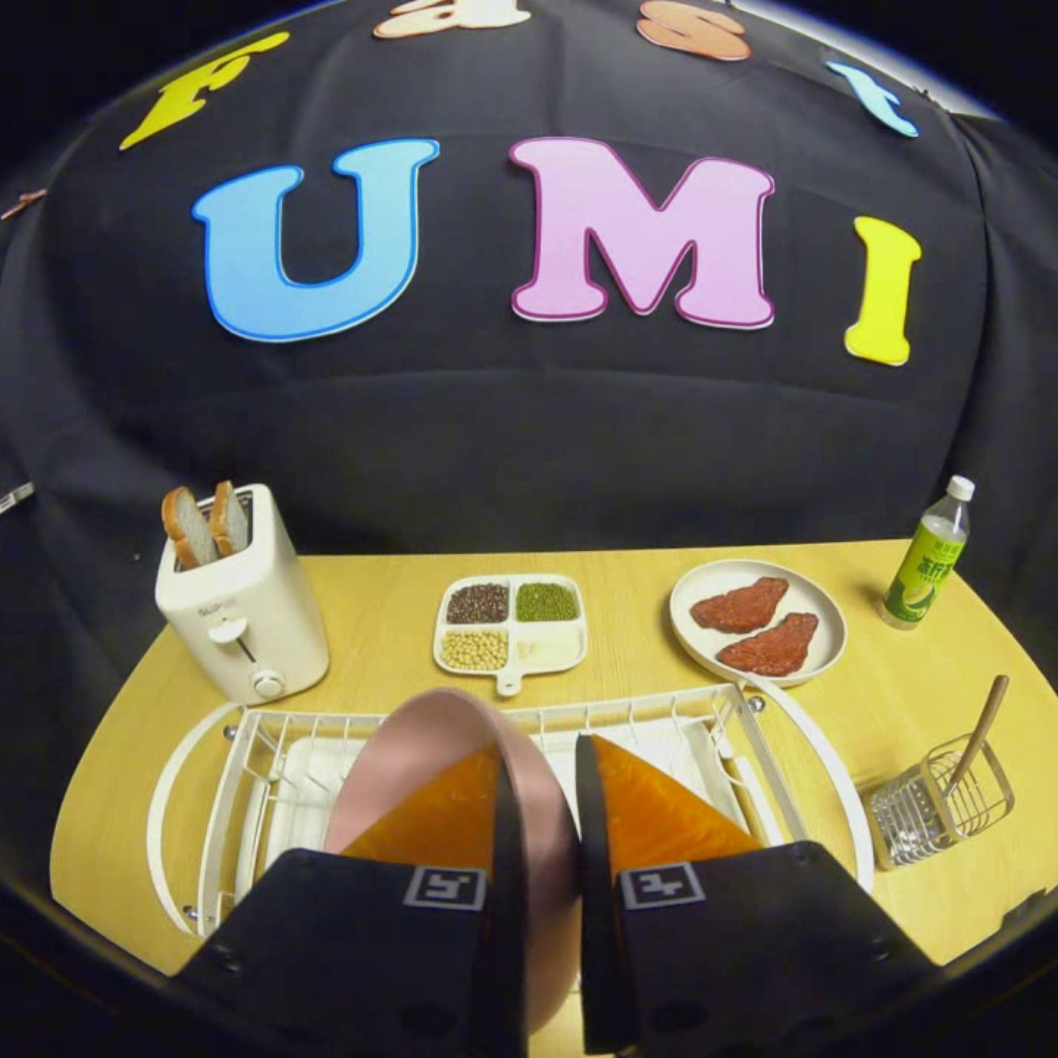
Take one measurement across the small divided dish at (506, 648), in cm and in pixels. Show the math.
Actual size ≈ 15.8 cm
Edge pixels: (433, 637), (586, 632)
Size in pixels = √((586 − 433)² + (637 − 632)²) = 153 px
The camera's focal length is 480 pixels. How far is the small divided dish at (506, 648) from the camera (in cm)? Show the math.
Depth = focal length × actual size ÷ size in pixels = 480 × 15.8 ÷ 153 = 49.6 cm
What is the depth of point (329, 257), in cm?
41.2
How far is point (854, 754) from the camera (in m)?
0.340
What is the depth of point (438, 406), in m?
0.554
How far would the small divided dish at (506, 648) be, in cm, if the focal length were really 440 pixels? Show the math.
Depth = focal length × actual size ÷ size in pixels = 440 × 15.8 ÷ 153 = 45.4 cm
